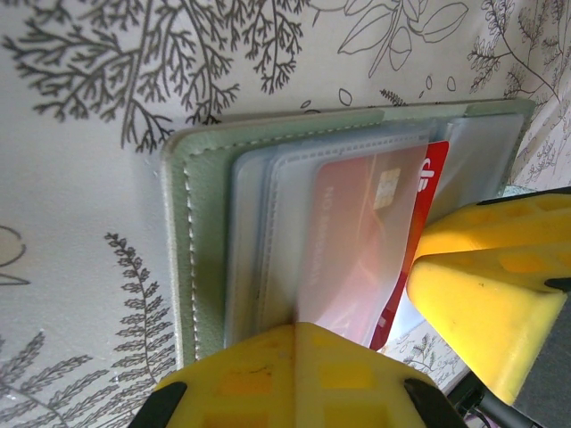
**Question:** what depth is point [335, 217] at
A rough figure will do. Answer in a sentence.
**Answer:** From where the picture was taken, point [335, 217] is about 3 inches away.

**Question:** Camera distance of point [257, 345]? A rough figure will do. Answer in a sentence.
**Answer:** The camera is separated from point [257, 345] by 3 inches.

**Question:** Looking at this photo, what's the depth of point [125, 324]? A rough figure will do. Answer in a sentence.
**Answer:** From where the picture was taken, point [125, 324] is about 3 inches away.

